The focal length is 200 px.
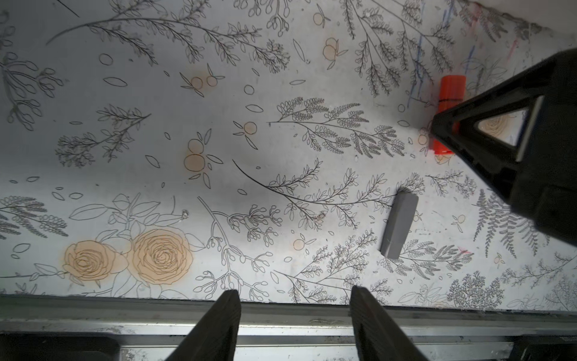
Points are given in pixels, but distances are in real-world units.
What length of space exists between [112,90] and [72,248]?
9.5 cm

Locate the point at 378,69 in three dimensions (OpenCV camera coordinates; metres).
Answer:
(0.067, -0.077, 0.150)

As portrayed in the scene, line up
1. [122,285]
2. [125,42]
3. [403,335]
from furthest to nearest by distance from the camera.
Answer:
[122,285], [125,42], [403,335]

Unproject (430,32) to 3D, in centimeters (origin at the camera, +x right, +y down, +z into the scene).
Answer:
(10.8, -10.6, 15.4)

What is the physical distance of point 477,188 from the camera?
193 mm

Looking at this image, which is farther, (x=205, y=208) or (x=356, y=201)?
(x=356, y=201)

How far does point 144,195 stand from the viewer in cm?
12.9

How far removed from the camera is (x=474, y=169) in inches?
5.16

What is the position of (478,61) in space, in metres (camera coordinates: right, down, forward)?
(0.158, -0.092, 0.168)

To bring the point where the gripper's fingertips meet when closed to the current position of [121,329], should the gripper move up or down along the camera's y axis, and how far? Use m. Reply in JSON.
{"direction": "down", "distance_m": 0.045}

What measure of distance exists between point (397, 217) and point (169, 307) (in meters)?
0.19

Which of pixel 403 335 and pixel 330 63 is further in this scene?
pixel 330 63

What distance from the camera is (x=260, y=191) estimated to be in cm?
14.6

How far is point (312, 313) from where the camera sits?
0.577ft

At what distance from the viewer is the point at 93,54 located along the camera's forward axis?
0.11 metres

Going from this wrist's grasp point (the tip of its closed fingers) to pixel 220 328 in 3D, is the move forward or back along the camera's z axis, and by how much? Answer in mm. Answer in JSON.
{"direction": "back", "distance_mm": 23}

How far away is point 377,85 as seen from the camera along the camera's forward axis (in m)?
0.15

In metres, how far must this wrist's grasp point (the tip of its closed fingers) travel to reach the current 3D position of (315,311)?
0.10

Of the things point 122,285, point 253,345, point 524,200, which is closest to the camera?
point 524,200

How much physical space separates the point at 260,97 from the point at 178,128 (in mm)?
56

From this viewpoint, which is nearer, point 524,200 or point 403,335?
point 403,335

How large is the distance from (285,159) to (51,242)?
15.2cm

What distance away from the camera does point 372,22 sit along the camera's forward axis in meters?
0.14

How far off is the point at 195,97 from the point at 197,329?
115mm

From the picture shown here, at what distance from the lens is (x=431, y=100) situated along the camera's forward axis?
165mm

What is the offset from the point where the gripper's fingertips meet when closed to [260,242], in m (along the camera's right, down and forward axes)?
(-0.022, -0.006, 0.058)

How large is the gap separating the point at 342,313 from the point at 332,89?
179mm
